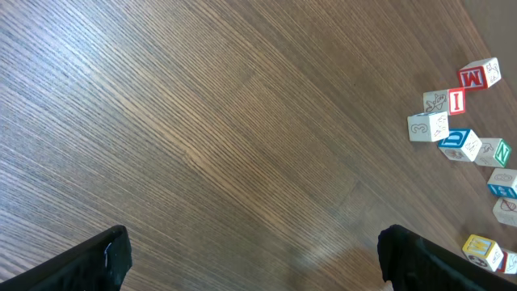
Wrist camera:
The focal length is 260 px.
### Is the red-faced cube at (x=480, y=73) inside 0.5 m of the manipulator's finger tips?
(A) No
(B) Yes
(B) Yes

